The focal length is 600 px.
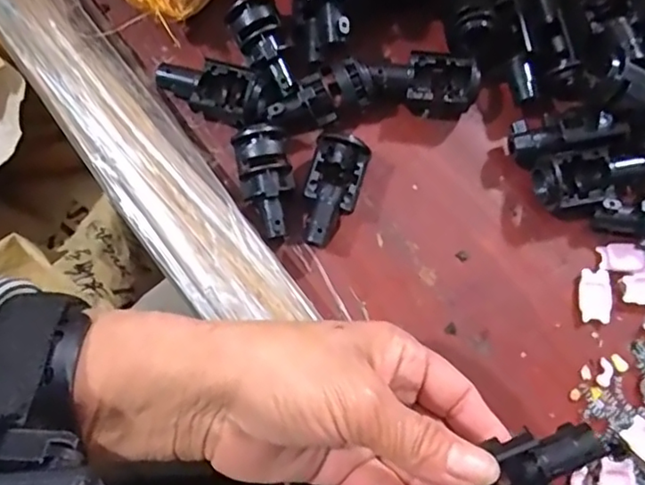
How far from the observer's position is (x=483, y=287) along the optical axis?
286mm

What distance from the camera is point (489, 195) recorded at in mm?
295

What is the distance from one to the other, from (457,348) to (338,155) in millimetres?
108

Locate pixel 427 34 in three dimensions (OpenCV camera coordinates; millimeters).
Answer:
(56, -111, 317)

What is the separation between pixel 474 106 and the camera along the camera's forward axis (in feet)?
0.992

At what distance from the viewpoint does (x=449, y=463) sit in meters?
0.198

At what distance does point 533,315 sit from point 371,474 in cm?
11.2

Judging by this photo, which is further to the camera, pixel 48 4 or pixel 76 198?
pixel 76 198

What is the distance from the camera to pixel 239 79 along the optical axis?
29.6cm

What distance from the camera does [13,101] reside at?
2.319ft

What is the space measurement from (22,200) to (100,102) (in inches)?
24.67

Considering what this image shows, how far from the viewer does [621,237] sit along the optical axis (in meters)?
0.285

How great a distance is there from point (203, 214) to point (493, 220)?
0.140 m

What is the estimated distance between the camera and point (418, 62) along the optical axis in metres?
0.293

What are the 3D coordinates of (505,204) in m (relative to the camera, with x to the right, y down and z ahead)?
(0.091, -0.019, 0.294)

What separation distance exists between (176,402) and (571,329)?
18.4cm

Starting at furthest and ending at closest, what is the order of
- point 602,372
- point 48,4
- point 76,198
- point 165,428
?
point 76,198 → point 48,4 → point 602,372 → point 165,428

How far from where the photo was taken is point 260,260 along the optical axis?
27.5 centimetres

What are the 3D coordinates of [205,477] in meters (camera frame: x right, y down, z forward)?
(-0.075, 0.149, 0.380)

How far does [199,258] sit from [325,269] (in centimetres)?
6.0

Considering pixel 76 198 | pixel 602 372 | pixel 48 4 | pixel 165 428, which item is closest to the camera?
pixel 165 428
